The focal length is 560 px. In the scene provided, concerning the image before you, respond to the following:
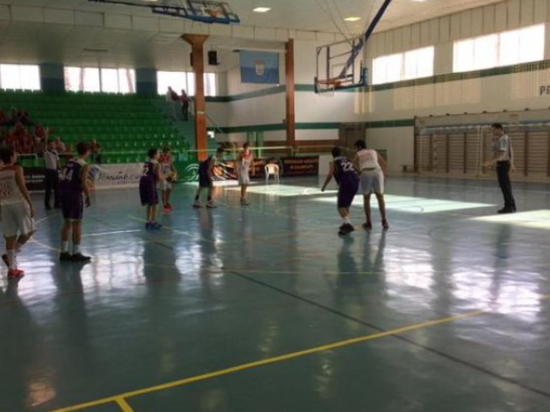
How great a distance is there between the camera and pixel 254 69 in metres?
26.8

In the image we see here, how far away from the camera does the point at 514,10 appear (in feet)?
80.7

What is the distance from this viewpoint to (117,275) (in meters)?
7.71

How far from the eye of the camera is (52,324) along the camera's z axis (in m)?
5.56

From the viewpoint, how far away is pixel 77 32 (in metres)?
26.2

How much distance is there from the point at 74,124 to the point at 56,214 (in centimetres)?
1565

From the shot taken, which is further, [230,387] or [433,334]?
[433,334]

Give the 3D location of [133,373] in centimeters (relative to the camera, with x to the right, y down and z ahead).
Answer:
(-109, 129, 432)

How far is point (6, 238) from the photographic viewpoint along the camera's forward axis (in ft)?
25.0

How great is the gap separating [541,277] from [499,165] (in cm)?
683

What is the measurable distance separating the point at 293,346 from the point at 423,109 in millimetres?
26452

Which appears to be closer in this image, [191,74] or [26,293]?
[26,293]

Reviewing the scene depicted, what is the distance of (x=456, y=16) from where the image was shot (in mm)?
27221

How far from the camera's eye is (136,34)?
2680cm

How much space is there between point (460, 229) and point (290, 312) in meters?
6.41

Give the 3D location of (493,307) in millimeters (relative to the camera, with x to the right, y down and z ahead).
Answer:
(2279, 1058, 5959)

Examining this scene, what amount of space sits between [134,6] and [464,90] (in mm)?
15694

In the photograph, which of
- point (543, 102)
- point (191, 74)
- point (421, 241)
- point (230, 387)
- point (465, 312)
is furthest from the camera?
point (191, 74)

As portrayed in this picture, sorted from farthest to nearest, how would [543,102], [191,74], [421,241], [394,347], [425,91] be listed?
[191,74]
[425,91]
[543,102]
[421,241]
[394,347]

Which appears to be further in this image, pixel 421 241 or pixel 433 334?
pixel 421 241

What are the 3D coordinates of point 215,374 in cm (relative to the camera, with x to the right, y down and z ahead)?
(-45, 128, 427)

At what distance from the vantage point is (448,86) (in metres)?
27.9

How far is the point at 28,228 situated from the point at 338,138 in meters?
26.4
